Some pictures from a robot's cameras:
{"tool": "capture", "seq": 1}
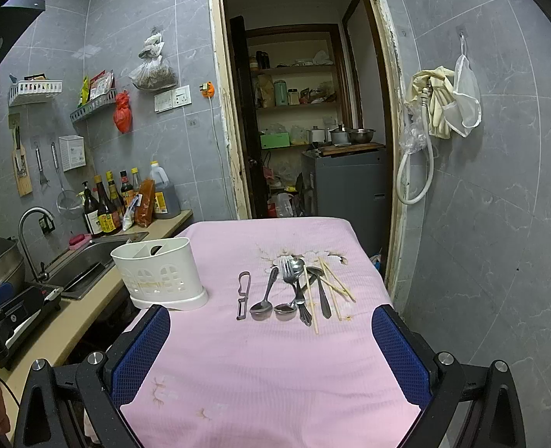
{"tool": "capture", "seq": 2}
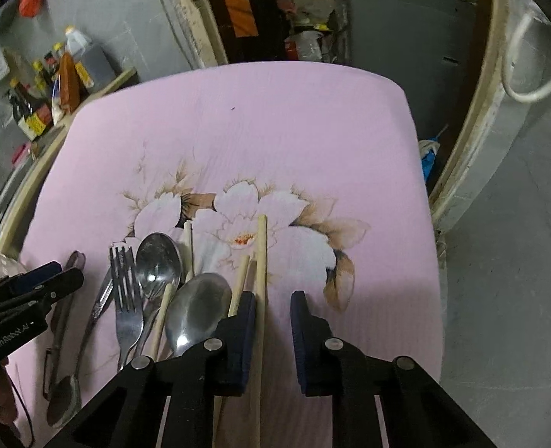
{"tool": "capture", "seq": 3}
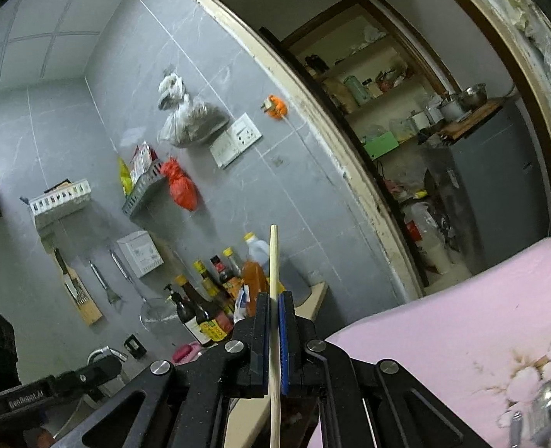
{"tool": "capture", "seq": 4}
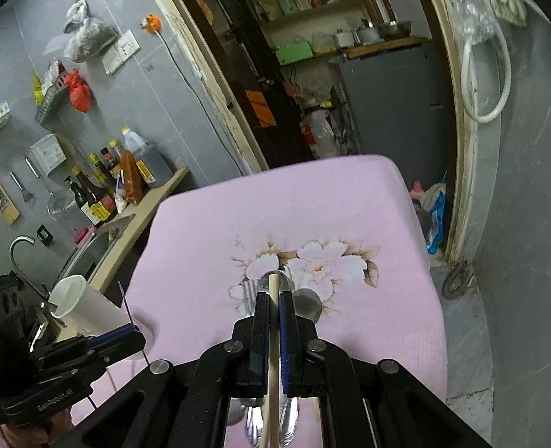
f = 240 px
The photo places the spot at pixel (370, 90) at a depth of 0.81 m.
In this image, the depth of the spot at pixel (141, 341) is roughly 0.16 m.
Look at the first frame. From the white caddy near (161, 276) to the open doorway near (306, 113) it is 2.12 m.
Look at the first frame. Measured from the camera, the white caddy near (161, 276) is 0.39 m away.
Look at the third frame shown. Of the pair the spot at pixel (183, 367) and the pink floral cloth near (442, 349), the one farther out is the pink floral cloth near (442, 349).
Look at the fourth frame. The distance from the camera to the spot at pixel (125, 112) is 0.67 m.
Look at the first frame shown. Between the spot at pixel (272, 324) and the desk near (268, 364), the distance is 0.08 m.
